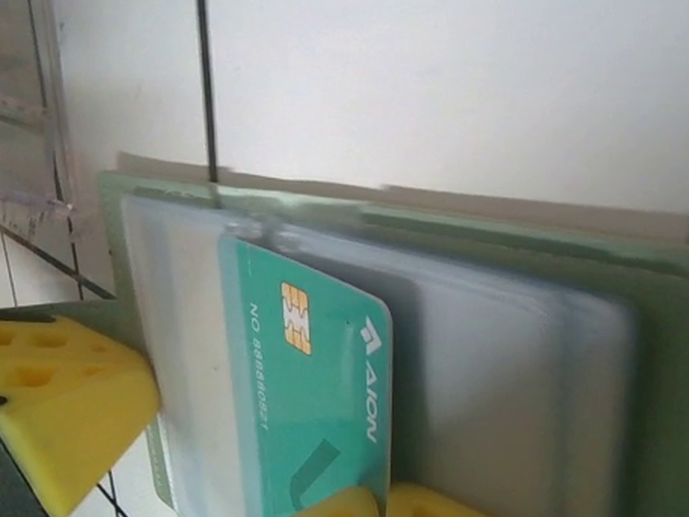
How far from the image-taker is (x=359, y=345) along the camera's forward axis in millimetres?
89

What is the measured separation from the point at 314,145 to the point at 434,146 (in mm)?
27

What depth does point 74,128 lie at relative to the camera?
0.19 m

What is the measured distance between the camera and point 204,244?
0.410 feet

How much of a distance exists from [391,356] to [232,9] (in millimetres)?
72

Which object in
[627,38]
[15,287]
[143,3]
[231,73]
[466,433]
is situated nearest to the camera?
[627,38]

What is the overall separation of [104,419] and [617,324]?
12.9 cm

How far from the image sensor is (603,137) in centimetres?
6.6

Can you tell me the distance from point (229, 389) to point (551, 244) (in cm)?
8.1

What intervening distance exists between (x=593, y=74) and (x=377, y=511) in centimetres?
6.2

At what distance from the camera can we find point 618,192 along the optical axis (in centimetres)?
6.6

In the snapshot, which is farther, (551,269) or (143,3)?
(143,3)

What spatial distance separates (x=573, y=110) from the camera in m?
0.07

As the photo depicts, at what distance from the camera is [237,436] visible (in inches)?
5.11

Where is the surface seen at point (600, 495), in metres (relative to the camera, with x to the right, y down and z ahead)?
(0.032, 0.029, 0.071)

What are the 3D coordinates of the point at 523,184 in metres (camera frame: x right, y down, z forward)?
(0.023, -0.009, 0.075)

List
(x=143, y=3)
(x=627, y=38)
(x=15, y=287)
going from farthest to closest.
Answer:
(x=15, y=287) > (x=143, y=3) > (x=627, y=38)

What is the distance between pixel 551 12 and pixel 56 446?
13.6cm

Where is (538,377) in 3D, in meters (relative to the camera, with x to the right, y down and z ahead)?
(0.025, 0.015, 0.074)

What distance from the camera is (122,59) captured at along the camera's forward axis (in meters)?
0.15

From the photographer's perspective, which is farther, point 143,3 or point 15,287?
point 15,287

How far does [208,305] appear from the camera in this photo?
0.419 feet

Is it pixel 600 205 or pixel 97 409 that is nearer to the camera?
pixel 600 205
